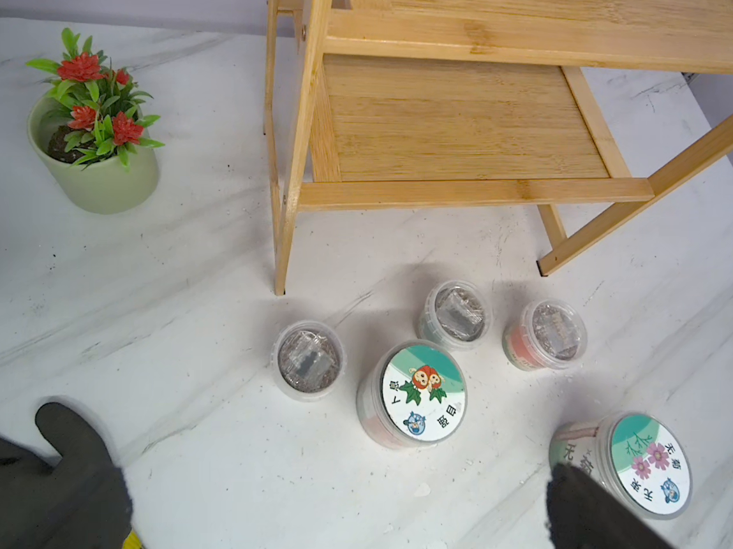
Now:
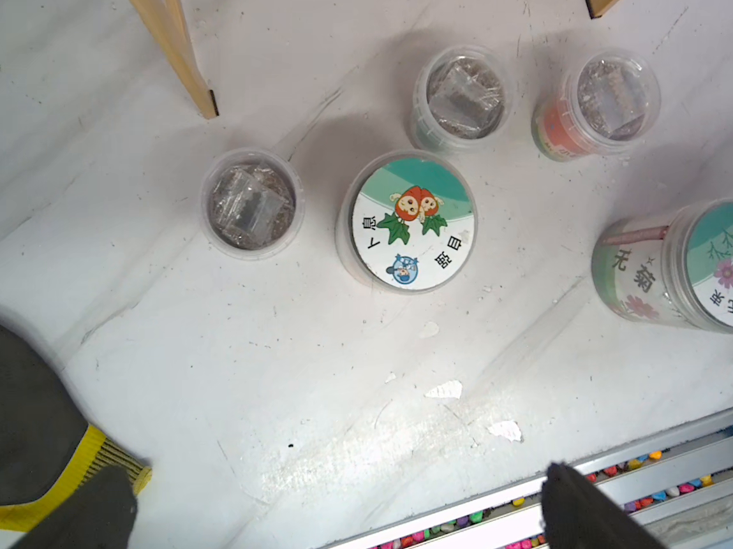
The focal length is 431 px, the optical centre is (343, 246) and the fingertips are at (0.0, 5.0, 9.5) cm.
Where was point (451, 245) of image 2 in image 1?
[448, 411]
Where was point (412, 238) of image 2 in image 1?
[422, 401]
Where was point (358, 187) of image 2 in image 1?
[388, 359]
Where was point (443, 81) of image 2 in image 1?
[445, 300]
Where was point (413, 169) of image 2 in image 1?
[425, 354]
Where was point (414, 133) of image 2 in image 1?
[422, 331]
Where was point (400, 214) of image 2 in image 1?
[415, 383]
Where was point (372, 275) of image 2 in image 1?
[391, 425]
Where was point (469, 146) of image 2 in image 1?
[461, 345]
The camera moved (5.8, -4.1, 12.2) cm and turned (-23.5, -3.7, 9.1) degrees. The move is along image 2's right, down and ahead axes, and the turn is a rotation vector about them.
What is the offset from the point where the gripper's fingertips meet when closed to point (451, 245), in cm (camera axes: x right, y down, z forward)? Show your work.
Match in image 1: (448, 411)
Lens distortion: small, but non-square pixels can throw off triangulation
Depth by eye ≈ 26.3 cm
Right of the camera = (x - centre x) × depth / focal length = (451 - 343) × 26.3 / 431 = 6.6 cm
Down from the camera = (y - centre y) × depth / focal length = (245 - 246) × 26.3 / 431 = -0.1 cm
Offset = (right, down, depth) - fingertips = (6.6, -0.1, 26.3) - (0.0, 5.0, 9.5) = (6.6, -5.1, 16.8) cm
Between the fingers? no
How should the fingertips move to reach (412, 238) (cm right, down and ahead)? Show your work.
Match in image 1: (422, 401)
Lens distortion: small
Without the rotation = (422, 401) rotated by (23.5, 3.7, -9.1) degrees = (455, 204)
Disparity in x = 455 - 412 = 43 px
Pixels from centre = 455 - 343 = 112 px
Depth = (focal length × move right - pixels from centre × move ahead) / disparity = (431 × 5.8 - 112 × 12.2) / 43 = (2499.8 - 1366.4) / 43 = 1133.4 / 43 = 26.4 cm
Right of the camera = (x - centre x) × depth / focal length = (412 - 343) × 26.4 / 431 = 4.2 cm
Down from the camera = (y - centre y) × depth / focal length = (238 - 246) × 26.4 / 431 = -0.5 cm
Offset = (right, down, depth) - fingertips = (4.2, -0.5, 26.4) - (0.0, 5.0, 9.5) = (4.2, -5.5, 16.9) cm
Between the fingers? no
